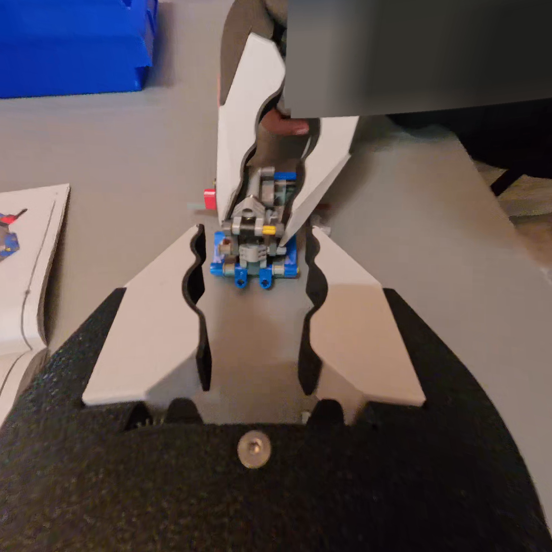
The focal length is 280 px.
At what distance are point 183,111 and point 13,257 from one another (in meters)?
0.19

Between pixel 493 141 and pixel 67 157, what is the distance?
39.8cm

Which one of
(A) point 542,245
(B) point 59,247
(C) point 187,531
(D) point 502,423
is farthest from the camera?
(A) point 542,245

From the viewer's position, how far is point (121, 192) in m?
0.21

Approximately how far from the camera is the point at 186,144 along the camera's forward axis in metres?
0.24

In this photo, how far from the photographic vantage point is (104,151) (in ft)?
0.75

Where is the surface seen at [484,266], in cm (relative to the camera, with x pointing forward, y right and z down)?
(21.2, 14.9, -0.9)

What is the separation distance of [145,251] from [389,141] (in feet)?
0.78

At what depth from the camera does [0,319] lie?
0.15m

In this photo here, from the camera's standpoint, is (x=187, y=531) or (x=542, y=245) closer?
(x=187, y=531)

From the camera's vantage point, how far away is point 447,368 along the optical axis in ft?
0.24

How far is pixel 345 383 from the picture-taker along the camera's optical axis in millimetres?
68

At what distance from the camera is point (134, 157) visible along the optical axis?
0.754ft

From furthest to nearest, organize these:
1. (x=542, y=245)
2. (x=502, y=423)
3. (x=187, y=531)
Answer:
1. (x=542, y=245)
2. (x=502, y=423)
3. (x=187, y=531)

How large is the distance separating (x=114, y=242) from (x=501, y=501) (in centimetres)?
22.0

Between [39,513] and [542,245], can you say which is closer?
[39,513]

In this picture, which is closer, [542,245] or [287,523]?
[287,523]

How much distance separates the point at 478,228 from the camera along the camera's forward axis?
226 millimetres

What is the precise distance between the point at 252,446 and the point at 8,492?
0.04 meters

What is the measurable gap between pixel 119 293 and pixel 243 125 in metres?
0.11

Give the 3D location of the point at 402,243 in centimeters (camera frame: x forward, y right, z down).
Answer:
(21.5, 9.3, -2.6)

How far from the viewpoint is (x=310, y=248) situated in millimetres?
124

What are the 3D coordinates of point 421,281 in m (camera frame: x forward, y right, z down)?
(0.203, 0.100, 0.002)
